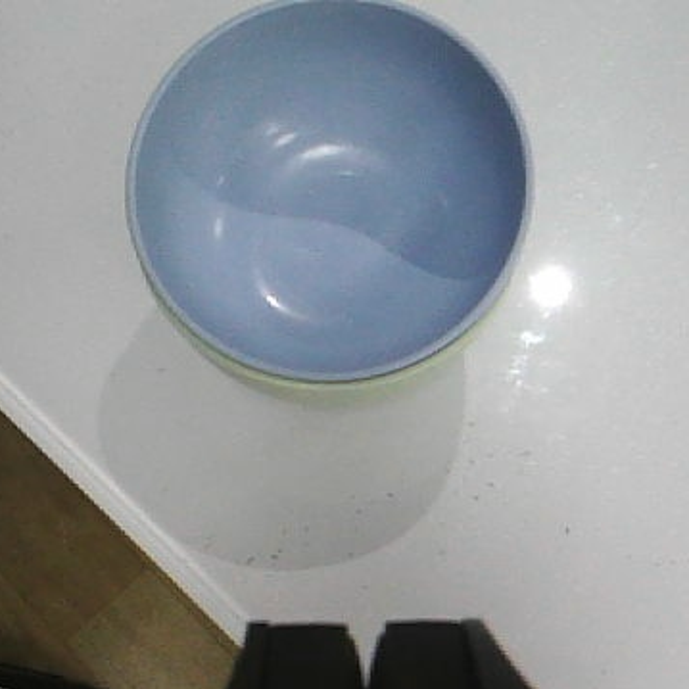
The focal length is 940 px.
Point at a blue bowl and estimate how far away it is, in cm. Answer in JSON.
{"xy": [327, 158], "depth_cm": 37.1}
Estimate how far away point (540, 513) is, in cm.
34.9
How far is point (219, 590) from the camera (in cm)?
34.1
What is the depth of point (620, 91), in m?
0.422
